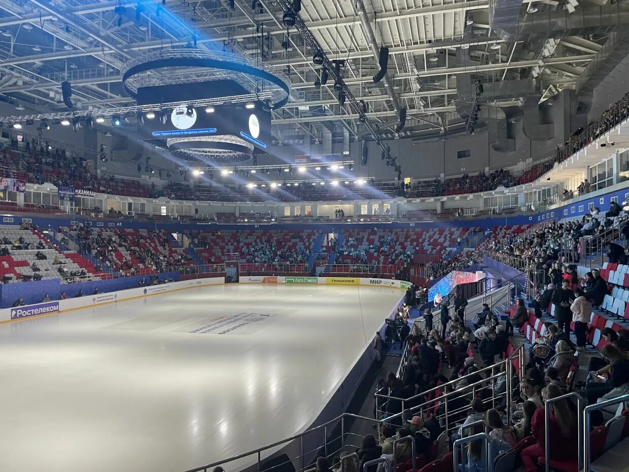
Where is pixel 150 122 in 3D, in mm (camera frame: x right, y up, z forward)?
(-6540, 4532, 17906)

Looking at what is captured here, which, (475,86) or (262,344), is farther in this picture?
(475,86)

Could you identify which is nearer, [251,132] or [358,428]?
[358,428]

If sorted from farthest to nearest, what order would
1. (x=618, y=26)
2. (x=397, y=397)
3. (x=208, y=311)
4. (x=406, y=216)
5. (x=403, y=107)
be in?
(x=406, y=216) → (x=403, y=107) → (x=208, y=311) → (x=618, y=26) → (x=397, y=397)

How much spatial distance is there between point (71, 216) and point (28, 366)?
20472 mm

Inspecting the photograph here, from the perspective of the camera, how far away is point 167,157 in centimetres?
4041

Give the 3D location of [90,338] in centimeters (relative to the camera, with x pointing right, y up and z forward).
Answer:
(-811, -371, 1619)

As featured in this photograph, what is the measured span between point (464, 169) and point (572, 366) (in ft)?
113

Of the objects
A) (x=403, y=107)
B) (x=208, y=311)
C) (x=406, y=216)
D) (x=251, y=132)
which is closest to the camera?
(x=251, y=132)

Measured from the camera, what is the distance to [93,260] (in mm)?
29484

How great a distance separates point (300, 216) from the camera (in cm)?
4391

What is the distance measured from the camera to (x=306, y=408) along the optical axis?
901 cm

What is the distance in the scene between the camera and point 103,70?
22.7 meters

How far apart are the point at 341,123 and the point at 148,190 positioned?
709 inches

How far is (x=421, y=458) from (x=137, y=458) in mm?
4568

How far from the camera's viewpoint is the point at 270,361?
12805 millimetres

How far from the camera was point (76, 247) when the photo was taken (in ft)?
97.7

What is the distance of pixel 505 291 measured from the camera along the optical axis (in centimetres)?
1446

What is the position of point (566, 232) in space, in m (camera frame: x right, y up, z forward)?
(9.20, 0.14, 16.33)

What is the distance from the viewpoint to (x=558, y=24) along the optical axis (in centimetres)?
1385

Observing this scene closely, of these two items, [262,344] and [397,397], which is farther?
[262,344]

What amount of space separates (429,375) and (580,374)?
104 inches

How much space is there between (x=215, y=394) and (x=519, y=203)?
3014cm
